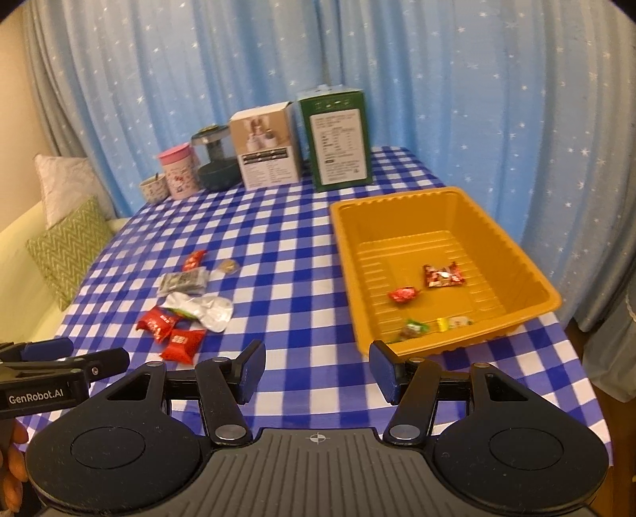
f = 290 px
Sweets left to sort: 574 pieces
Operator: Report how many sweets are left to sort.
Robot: 574 pieces
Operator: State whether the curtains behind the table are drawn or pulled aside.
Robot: The curtains are drawn across behind the table.
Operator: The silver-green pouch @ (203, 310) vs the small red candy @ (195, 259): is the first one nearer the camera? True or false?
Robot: true
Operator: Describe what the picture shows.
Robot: A black gripper faces a table with a blue and white checked cloth, holding wrapped sweets, a yellow-orange tray with a few more sweets in it, and some boxes and containers near starry blue curtains.
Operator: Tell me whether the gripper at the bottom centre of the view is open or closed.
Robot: The gripper is open.
